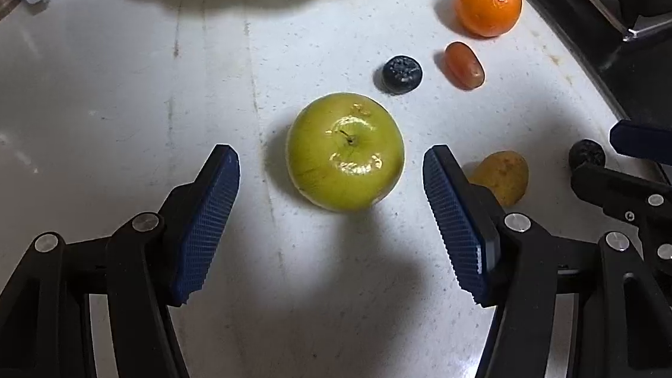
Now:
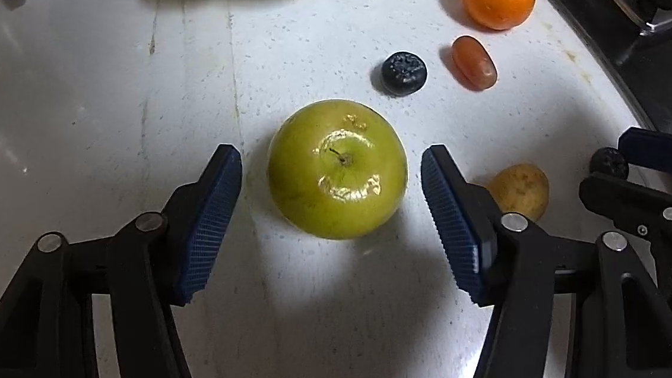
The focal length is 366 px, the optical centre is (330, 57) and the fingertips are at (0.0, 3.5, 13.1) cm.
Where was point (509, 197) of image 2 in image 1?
[493, 178]
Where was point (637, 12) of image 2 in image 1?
[621, 20]
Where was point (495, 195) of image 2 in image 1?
[491, 188]
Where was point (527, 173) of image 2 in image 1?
[509, 157]
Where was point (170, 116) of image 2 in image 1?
[195, 112]
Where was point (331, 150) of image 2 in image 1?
[341, 132]
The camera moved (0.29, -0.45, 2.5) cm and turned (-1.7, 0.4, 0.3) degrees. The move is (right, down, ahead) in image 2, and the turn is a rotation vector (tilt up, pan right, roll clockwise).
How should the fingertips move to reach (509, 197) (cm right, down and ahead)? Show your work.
In image 1: (493, 178)
Lens distortion: too large to triangulate
Depth: about 11.5 cm
Right of the camera: about 6.5 cm
Down from the camera: about 5.1 cm
Offset = (right, down, depth) - fingertips = (6.5, 5.1, 11.5) - (0.0, 3.5, 13.1) = (6.5, 1.6, -1.6) cm
Between the fingers? no
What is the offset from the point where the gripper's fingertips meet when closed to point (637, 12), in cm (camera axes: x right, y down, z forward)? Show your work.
In image 1: (621, 20)
Lens distortion: too large to triangulate
Depth: about 19.1 cm
Right of the camera: about 22.0 cm
Down from the camera: about -3.2 cm
Offset = (right, down, depth) - fingertips = (22.0, -3.2, 19.1) - (0.0, 3.5, 13.1) = (22.0, -6.7, 6.0) cm
Between the fingers? no
